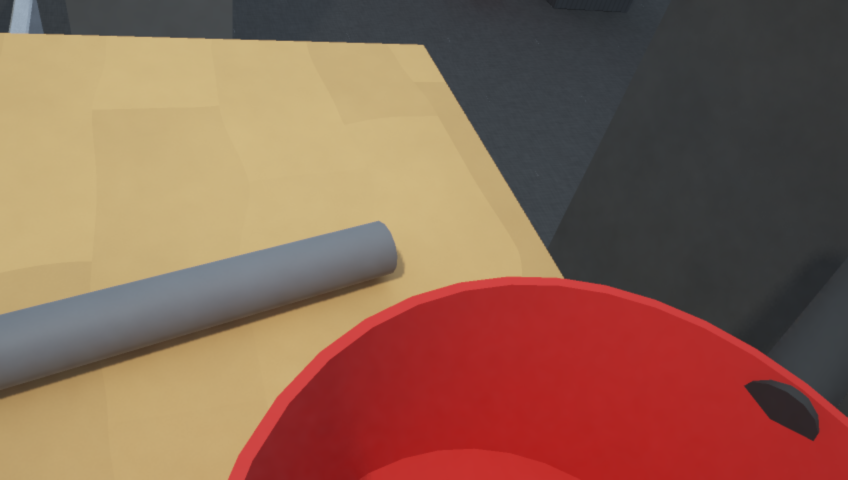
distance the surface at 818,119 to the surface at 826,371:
298 millimeters
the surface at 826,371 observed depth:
177 millimeters
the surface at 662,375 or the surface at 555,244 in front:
the surface at 662,375
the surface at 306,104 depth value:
379 millimeters
